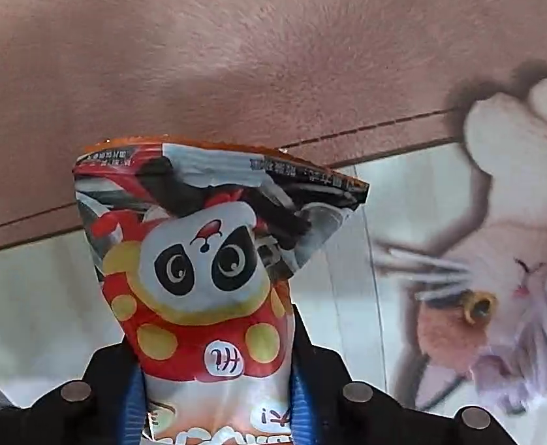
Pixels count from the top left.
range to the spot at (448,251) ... 14.6 cm
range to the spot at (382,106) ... 13.2 cm
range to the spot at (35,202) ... 15.0 cm
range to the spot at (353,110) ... 13.3 cm
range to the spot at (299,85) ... 13.2 cm
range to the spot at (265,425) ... 9.1 cm
